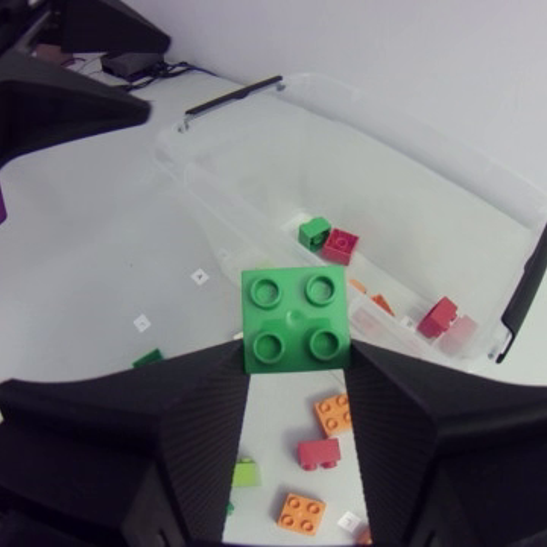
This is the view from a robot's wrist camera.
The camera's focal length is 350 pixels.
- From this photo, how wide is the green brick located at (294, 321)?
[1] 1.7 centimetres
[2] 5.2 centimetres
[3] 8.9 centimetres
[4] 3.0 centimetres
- 4
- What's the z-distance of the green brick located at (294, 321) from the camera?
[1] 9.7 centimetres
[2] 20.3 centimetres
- 1
